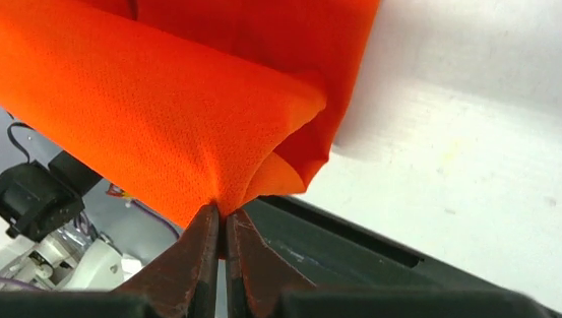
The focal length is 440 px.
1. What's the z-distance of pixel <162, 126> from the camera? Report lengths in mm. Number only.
153
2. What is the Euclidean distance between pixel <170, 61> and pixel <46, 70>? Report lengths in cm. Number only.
5.2
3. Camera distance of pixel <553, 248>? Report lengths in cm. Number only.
24.9
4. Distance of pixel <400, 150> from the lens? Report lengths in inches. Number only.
10.3
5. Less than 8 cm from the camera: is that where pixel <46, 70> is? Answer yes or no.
No.
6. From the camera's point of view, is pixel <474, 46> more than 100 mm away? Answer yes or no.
Yes.
